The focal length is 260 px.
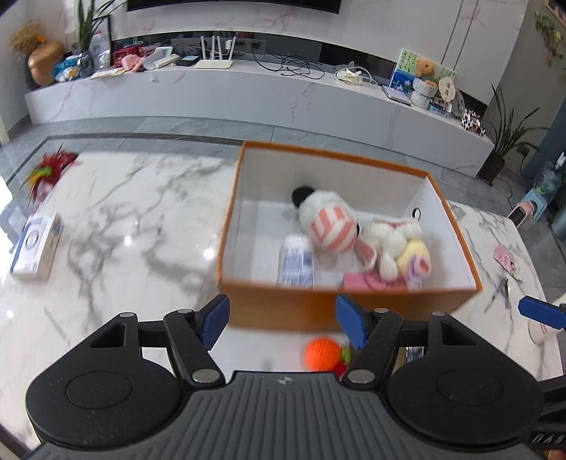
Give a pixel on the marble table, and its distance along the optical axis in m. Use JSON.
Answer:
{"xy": [134, 219], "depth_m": 0.371}

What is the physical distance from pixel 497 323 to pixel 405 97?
138.3 cm

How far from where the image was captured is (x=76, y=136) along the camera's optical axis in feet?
3.840

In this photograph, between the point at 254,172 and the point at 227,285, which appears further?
the point at 254,172

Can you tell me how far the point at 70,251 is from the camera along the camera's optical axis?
31.4 centimetres

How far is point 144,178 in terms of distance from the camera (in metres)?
0.431

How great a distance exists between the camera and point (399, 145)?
4.567ft

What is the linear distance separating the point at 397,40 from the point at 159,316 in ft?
5.431

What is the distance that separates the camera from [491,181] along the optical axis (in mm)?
1453

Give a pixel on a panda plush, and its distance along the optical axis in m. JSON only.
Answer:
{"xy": [329, 226], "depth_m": 0.335}

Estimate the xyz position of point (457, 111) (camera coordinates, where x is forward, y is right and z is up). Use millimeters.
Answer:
(1275, 1096, 794)

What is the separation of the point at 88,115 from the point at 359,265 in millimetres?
1880

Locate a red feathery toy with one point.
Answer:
[53, 166]

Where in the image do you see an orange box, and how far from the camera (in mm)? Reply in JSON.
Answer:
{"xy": [229, 219], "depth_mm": 257}

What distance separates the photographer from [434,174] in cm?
136.3

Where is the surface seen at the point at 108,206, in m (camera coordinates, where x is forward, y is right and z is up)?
(0.380, -0.302, 0.053)

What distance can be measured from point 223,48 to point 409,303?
60.13 inches

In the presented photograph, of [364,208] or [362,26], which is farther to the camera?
[362,26]

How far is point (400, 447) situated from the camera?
1.39 inches

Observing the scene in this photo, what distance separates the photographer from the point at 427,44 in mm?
1060

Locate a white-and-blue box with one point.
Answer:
(35, 248)

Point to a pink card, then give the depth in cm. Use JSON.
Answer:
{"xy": [506, 260], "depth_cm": 44.0}

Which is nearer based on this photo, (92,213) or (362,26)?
(92,213)
